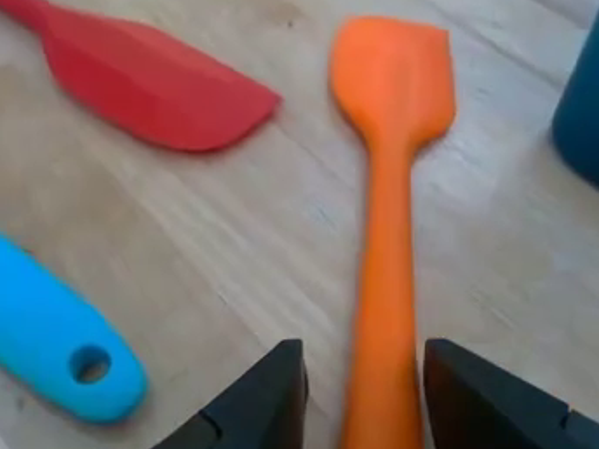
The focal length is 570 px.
(1) Give the two-axis move, ignoring depth, that centers the gripper on the handle near (378, 448).
Solution: right 0.3 cm, then down 1.0 cm
(2) Along the viewing direction, how far away is the handle near (378, 448)?
Solution: 10.0 cm
